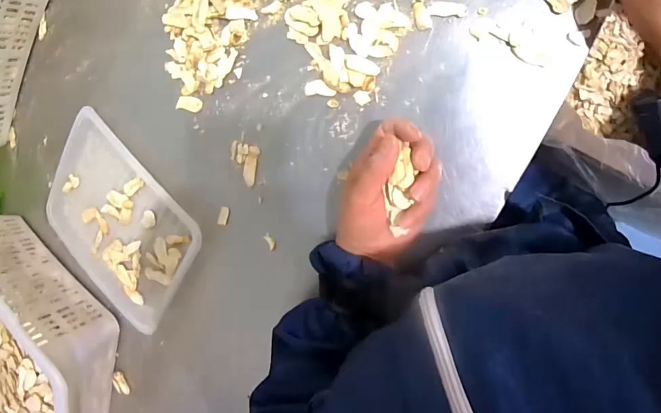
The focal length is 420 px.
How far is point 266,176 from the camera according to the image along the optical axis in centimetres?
45.5

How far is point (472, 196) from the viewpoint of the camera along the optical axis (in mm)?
400

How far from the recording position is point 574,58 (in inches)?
13.48

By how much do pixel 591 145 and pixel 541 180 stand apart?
3.11 inches

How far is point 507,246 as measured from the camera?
35.4 cm

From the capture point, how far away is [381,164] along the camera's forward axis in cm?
34.4

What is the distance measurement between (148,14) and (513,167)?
47.8 cm

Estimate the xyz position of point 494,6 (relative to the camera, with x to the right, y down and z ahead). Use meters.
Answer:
(0.156, -0.199, 0.354)

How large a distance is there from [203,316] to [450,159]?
0.365 metres

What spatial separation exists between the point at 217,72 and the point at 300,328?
28.8 centimetres

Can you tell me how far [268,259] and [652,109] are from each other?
16.75 inches

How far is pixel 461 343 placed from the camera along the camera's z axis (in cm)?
21.9

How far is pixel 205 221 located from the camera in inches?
19.10

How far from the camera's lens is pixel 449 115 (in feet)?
1.276

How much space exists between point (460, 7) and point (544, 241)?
0.244m

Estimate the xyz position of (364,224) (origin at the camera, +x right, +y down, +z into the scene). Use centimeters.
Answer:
(3.0, 1.6, 36.9)

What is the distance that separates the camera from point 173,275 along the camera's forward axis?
1.644 ft

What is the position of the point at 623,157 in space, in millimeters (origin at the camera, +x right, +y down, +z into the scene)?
(355, -58, 416)
